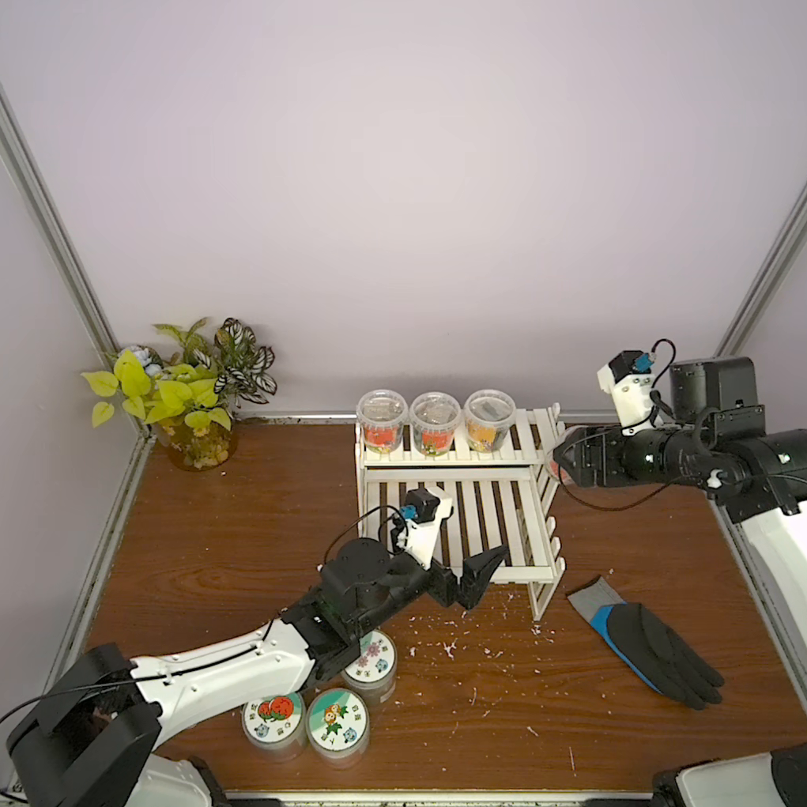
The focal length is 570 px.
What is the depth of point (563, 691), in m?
0.868
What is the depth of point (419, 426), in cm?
75.3
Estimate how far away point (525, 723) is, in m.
0.840
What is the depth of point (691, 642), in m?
0.898
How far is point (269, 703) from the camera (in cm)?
77.4
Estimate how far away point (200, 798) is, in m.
0.624
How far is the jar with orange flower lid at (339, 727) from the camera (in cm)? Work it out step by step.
Endpoints: (307, 727), (371, 727)
Real size ≈ 8.5 cm
Apparent size = 371 - 307 = 64 px
Distance from the camera = focal length · real size / apparent size = 570 · 8.5 / 64 = 75.7 cm
